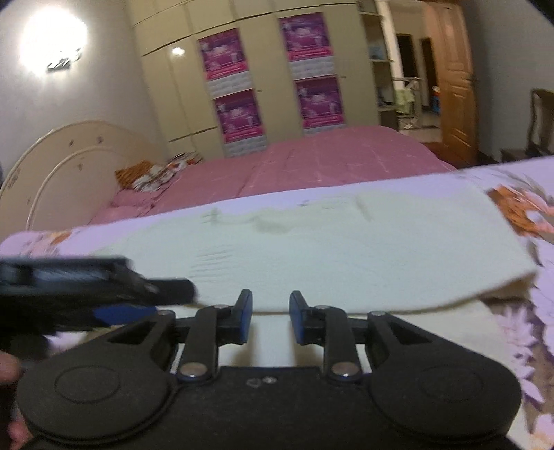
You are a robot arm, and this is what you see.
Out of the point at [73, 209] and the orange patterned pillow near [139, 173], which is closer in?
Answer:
point at [73, 209]
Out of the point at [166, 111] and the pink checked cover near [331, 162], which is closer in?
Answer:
pink checked cover near [331, 162]
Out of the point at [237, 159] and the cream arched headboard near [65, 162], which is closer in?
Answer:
cream arched headboard near [65, 162]
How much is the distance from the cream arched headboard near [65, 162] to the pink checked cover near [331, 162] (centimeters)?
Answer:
155.0
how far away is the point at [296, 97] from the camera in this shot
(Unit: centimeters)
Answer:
214.5
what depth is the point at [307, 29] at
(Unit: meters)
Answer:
1.741
